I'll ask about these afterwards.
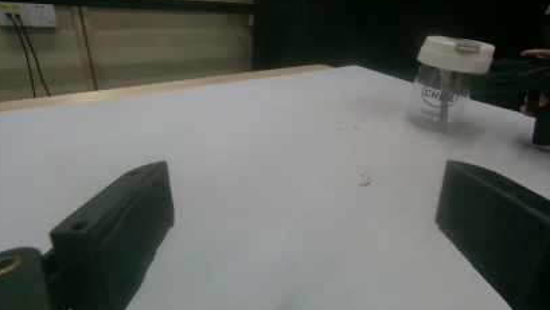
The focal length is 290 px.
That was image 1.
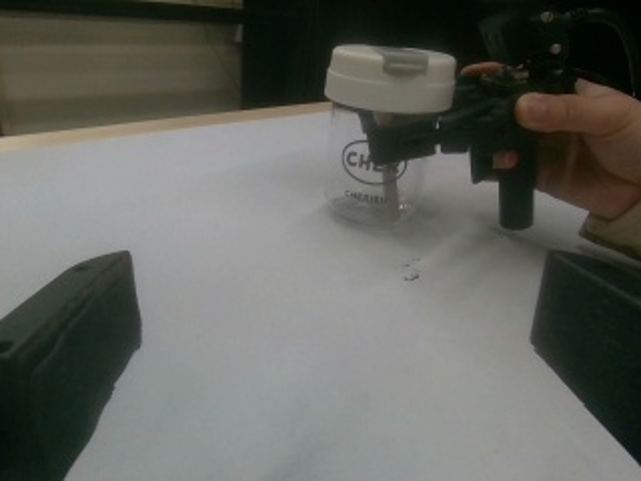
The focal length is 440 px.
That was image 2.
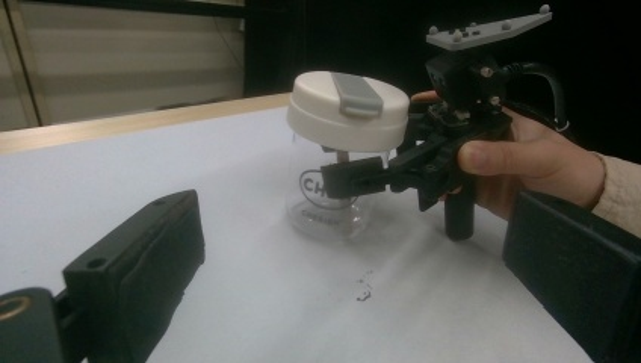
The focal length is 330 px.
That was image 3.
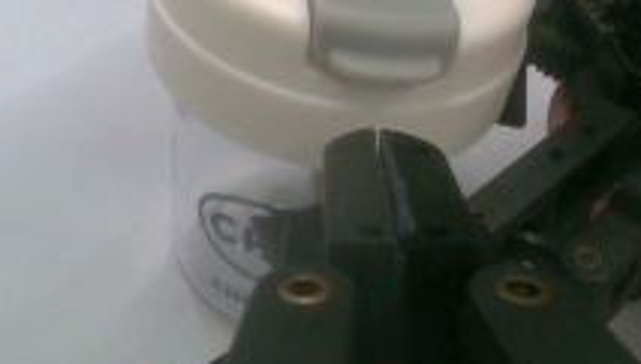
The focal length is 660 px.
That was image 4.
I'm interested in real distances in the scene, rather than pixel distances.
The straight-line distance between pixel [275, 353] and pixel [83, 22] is 27 centimetres.
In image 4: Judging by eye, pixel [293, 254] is 9 centimetres from the camera.
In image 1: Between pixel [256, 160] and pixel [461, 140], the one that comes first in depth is pixel [256, 160].
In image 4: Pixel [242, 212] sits 15 centimetres from the camera.
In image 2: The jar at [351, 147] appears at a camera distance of 28 centimetres.
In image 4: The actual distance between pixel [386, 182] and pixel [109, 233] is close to 15 centimetres.
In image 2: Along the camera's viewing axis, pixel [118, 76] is 154 centimetres out.
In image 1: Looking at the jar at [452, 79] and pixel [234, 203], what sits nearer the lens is pixel [234, 203].
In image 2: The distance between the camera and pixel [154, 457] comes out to 15 centimetres.
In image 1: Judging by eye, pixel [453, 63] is 35 centimetres from the camera.
